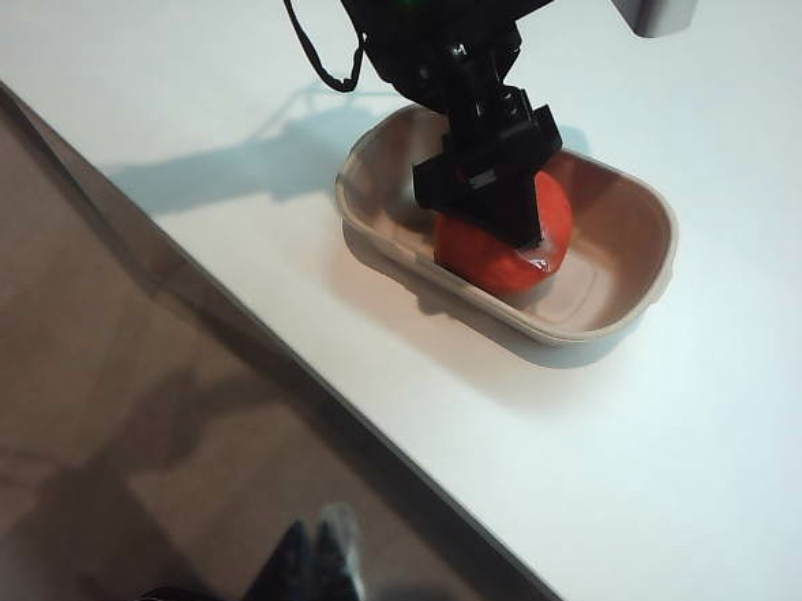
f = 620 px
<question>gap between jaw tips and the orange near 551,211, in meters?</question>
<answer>0.27m</answer>
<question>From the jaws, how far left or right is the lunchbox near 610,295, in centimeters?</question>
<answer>right: 14cm</answer>
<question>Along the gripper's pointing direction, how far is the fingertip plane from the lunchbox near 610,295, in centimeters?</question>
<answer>25cm</answer>
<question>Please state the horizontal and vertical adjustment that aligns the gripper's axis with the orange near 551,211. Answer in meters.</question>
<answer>right: 0.10m and down: 0.06m</answer>
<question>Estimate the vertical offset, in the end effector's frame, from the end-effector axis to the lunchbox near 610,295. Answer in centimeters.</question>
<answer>down: 11cm</answer>
